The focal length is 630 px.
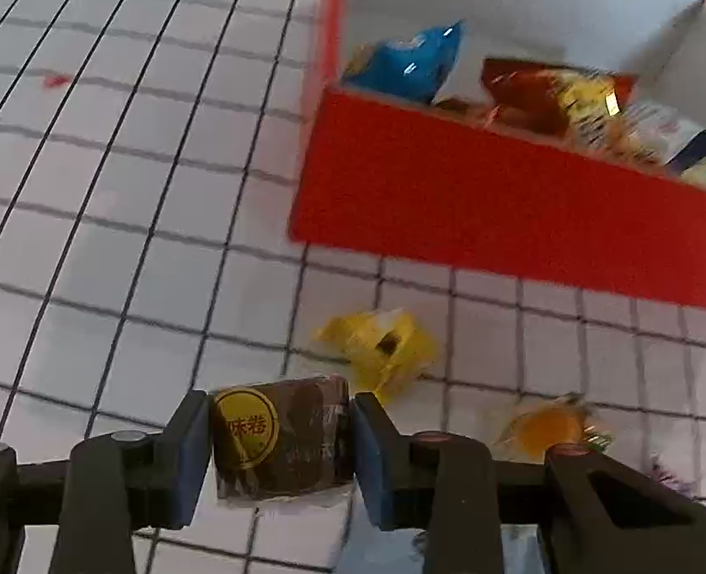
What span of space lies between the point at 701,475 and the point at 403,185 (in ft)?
0.76

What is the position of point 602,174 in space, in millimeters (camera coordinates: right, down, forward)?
(104, -45, 245)

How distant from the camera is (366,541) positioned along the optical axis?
24.3 centimetres

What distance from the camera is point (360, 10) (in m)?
0.42

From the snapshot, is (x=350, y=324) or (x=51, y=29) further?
(x=51, y=29)

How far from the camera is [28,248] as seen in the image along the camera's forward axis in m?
0.28

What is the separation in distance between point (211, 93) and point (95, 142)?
0.248ft

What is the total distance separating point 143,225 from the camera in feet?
0.99

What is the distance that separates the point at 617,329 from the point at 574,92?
13.4cm

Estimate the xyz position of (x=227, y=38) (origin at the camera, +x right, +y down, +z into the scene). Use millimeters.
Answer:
(-78, -160, 379)

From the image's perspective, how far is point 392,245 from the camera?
1.023ft

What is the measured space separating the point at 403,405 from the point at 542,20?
11.85 inches

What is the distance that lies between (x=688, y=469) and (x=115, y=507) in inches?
12.64

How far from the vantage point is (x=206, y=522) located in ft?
0.79

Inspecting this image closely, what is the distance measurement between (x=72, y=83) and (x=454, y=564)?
356 millimetres

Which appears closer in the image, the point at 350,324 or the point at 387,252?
the point at 350,324

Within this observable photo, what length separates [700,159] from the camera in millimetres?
354

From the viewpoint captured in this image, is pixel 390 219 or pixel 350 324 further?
pixel 390 219

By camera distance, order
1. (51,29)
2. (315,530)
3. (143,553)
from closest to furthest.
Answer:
(143,553) → (315,530) → (51,29)

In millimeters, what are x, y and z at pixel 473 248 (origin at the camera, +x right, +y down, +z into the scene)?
(60, -19, 309)

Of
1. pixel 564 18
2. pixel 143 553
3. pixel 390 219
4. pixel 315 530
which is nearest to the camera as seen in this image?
pixel 143 553

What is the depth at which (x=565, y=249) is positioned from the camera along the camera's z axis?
304 mm

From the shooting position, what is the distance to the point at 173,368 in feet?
0.89
